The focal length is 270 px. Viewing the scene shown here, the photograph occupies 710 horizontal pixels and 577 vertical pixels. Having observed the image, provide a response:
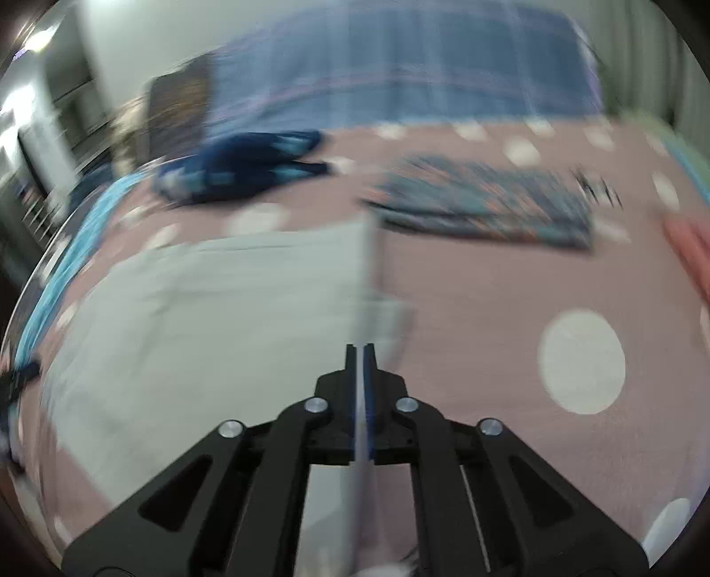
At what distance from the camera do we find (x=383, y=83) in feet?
2.176

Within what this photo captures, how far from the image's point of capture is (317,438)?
6.7cm

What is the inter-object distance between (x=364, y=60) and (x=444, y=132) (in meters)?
0.396

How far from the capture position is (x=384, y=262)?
0.710 ft

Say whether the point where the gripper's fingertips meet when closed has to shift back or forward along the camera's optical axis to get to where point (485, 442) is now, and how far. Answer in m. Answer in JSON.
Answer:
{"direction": "back", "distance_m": 0.071}

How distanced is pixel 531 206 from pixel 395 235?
12.7cm

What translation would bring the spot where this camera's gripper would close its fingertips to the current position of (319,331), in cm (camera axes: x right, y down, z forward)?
(-2.5, -0.3, 4.7)

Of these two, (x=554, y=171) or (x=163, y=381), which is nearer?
(x=163, y=381)

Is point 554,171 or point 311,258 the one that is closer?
point 311,258

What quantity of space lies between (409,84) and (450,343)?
0.800 m

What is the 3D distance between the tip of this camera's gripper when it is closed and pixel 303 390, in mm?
46

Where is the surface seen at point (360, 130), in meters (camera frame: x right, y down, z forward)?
(0.014, -0.390, 0.630)

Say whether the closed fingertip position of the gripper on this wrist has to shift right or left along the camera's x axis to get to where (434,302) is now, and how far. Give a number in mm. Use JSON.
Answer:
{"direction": "right", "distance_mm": 54}

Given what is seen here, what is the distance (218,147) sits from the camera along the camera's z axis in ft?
0.997

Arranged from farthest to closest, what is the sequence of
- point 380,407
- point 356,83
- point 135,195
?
point 356,83 → point 135,195 → point 380,407

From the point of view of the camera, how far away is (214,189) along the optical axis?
0.333m

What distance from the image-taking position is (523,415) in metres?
0.118

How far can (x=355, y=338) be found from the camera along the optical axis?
17.0 centimetres

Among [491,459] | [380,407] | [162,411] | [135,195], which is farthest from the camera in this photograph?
[135,195]

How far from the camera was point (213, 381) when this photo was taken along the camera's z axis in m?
0.167

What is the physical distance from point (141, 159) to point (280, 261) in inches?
53.21

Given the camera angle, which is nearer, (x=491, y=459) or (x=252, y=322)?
(x=491, y=459)

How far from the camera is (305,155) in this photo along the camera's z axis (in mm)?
399

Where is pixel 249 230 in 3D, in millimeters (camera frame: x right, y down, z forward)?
(-119, -57, 285)

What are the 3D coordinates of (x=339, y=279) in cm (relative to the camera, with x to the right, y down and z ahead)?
(-1.2, -0.1, 20.4)

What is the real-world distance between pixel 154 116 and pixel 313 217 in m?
1.286

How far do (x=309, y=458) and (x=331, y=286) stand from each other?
14.5cm
